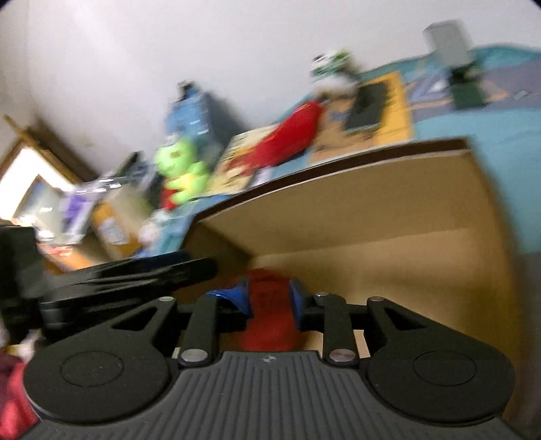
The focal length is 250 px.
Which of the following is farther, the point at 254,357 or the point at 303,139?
the point at 303,139

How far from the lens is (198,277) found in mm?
175

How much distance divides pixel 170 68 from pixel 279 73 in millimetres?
331

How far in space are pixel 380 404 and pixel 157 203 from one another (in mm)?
816

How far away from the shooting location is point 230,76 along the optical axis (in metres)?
0.576

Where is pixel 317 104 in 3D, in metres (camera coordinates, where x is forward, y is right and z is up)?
(0.473, 0.095, 0.241)

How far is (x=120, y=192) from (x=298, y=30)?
0.624m

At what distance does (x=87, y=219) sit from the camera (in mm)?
770

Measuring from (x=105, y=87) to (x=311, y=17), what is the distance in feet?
2.664

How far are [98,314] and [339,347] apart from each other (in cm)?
13.9

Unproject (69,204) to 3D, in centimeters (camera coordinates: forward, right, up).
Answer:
(84.7, -88.5, 7.3)

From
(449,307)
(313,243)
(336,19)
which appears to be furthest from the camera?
(336,19)

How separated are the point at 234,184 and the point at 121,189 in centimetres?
37.3

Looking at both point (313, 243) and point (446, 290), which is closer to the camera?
point (446, 290)

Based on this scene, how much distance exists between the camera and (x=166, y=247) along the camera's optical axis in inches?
22.57

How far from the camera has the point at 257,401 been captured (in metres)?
0.045

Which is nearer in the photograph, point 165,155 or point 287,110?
point 165,155

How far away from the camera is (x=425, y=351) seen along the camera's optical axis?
0.181 feet

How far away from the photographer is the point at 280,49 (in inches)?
18.51

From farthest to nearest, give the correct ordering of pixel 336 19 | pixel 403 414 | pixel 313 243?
pixel 336 19
pixel 313 243
pixel 403 414

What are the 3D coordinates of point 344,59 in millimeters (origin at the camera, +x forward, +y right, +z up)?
(422, 150, 330)

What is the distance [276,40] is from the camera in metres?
0.452

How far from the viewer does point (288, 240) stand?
289mm
